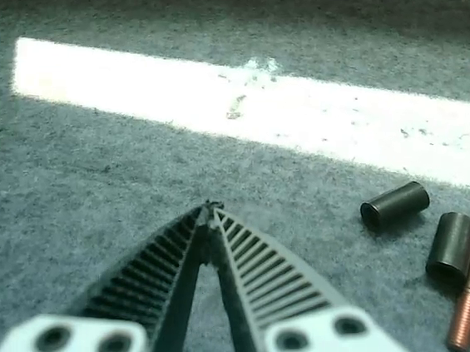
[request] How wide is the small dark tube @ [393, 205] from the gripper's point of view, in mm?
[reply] 17 millimetres
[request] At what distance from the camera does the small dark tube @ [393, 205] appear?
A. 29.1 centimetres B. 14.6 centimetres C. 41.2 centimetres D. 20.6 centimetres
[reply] D. 20.6 centimetres
